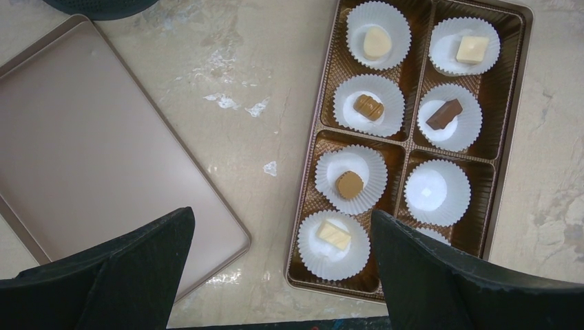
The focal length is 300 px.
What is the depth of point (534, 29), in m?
0.354
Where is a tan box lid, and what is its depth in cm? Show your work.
Pixel: (82, 151)
Endpoints: (18, 236), (169, 125)
Span in pixels = √((169 − 18)² + (236 − 125)²) = 187 px
True span ≈ 21.2 cm
Distance = focal length × true span / span in pixels = 300 × 21.2 / 187 = 34.0 cm
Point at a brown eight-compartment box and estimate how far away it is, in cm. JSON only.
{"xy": [509, 110], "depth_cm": 30.2}
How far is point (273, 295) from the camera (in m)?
0.344
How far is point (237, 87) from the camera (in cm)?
34.2
